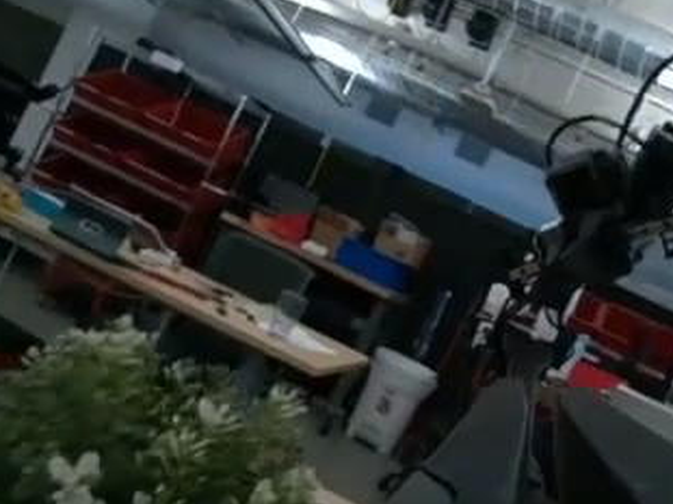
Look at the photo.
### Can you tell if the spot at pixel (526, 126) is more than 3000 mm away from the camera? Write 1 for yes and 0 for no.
1

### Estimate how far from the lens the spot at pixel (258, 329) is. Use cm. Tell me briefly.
The distance from the camera to the spot at pixel (258, 329) is 246.6 cm.

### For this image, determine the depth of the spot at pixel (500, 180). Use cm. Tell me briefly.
The camera is separated from the spot at pixel (500, 180) by 482.3 cm.

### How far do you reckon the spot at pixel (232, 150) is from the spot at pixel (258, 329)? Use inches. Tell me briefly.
Going straight from the spot at pixel (232, 150) to the spot at pixel (258, 329) covers 113.8 in.

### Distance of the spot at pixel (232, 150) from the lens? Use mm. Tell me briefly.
The z-distance from the camera to the spot at pixel (232, 150) is 5156 mm.

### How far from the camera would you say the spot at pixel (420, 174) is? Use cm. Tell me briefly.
Along the camera's viewing axis, the spot at pixel (420, 174) is 491.7 cm out.

